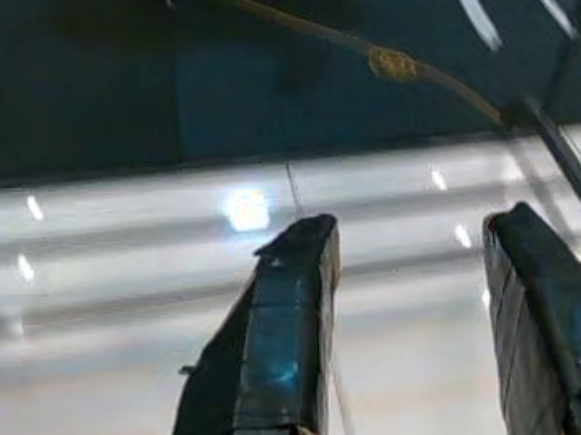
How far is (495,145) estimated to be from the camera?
1136mm

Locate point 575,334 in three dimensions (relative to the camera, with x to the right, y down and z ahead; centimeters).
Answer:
(3.1, 1.3, 7.2)

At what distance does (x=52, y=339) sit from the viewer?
0.89 metres

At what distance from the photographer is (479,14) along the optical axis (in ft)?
4.58

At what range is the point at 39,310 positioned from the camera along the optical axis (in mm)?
915

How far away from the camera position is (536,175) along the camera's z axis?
1.09 m

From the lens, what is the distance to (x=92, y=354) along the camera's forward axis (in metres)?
0.88

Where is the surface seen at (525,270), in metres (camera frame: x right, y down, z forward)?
(0.029, 0.007, 0.082)

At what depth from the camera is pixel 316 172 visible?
1081mm

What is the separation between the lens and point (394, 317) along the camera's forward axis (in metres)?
0.91

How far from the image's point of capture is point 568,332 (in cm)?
7.3

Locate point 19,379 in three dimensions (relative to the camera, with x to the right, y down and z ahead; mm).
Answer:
(-326, 193, 861)
